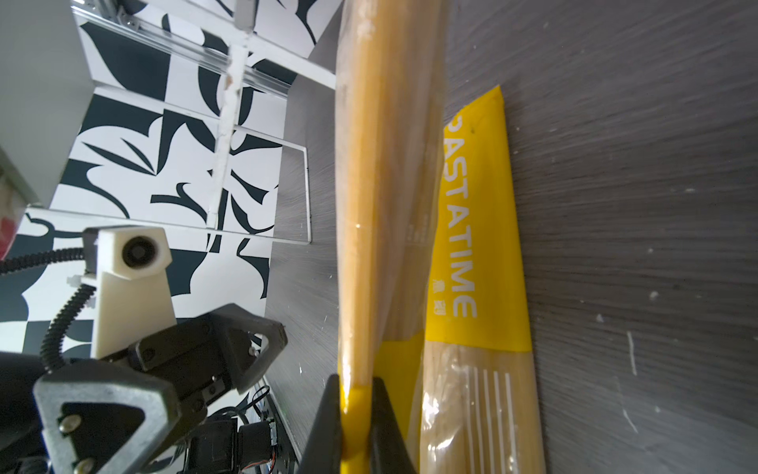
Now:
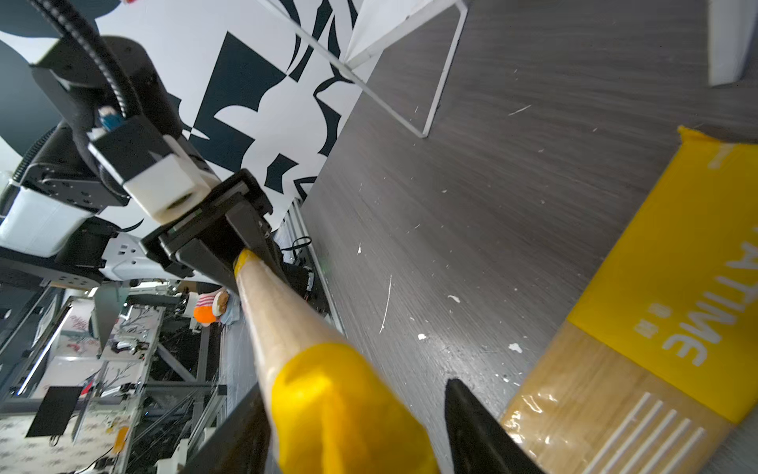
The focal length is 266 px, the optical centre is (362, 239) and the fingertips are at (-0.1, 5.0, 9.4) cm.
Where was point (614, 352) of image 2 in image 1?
[437, 343]
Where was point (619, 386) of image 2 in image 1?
[452, 373]
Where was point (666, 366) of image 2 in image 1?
[464, 332]
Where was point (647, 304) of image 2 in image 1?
[431, 286]
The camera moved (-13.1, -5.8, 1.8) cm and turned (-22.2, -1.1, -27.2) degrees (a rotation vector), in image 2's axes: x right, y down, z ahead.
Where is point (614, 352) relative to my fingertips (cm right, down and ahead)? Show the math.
Match in image 1: (437, 343)
Lens distortion: small
Without the rotation = (437, 343) rotated by (22.2, 1.1, 27.2) degrees = (407, 260)
Shift in x = 407 - 614 = -207 px
Pixels from centre = 407 - 362 = 45 px
Depth = (focal length · move right - pixels from centre · move ahead) / shift = (266 · (-13.1) - 45 · 1.8) / (-207) = (-3484.6 - 81) / (-207) = -3565.6 / (-207) = 17.2 cm
Right of the camera ≈ 16.4 cm
Down from the camera ≈ 6.8 cm
From the fingertips = (right, down, depth) - fingertips = (16.4, 6.8, 17.2) - (-0.1, 5.0, 9.4) = (16.5, 1.8, 7.8) cm
Would the fingertips close on that exact spot? no
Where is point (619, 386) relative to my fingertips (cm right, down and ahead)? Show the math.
Match in image 1: (452, 373)
Lens distortion: small
Without the rotation = (452, 373) rotated by (22.2, 1.1, 27.2) degrees = (405, 287)
Shift in x = 405 - 619 = -214 px
Pixels from centre = 405 - 362 = 43 px
Depth = (focal length · move right - pixels from centre · move ahead) / shift = (266 · (-13.1) - 43 · 1.8) / (-214) = (-3484.6 - 77.4) / (-214) = -3562 / (-214) = 16.6 cm
Right of the camera ≈ 16.1 cm
Down from the camera ≈ 8.6 cm
From the fingertips = (right, down, depth) - fingertips = (16.1, 8.6, 16.6) - (-0.1, 5.0, 9.4) = (16.2, 3.6, 7.2) cm
Would the fingertips close on that exact spot? no
